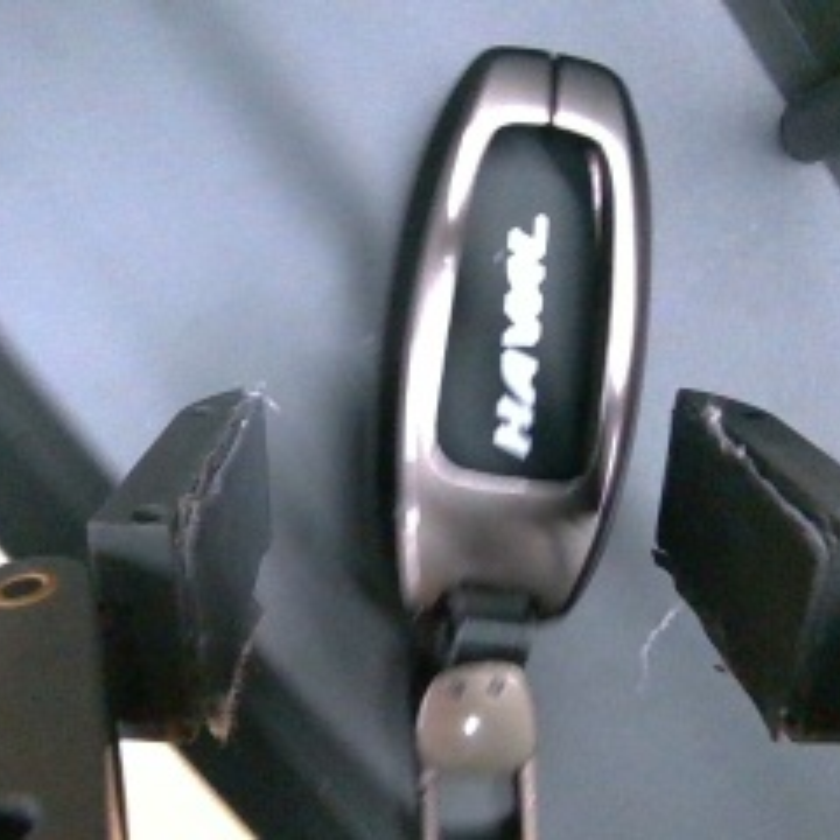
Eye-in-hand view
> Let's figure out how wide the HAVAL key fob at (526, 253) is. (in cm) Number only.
3.8
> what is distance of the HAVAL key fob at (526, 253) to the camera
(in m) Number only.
0.124
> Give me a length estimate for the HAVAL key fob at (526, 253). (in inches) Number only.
3.5
